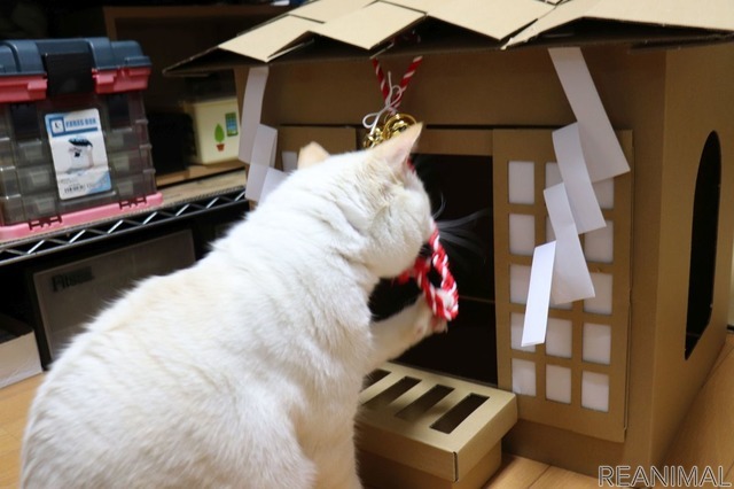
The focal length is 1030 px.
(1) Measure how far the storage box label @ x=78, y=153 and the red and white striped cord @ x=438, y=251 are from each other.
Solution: Roughly 52.5 cm
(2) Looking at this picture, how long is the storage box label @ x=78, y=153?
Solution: Roughly 9.9 cm
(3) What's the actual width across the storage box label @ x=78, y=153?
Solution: Roughly 6.2 cm
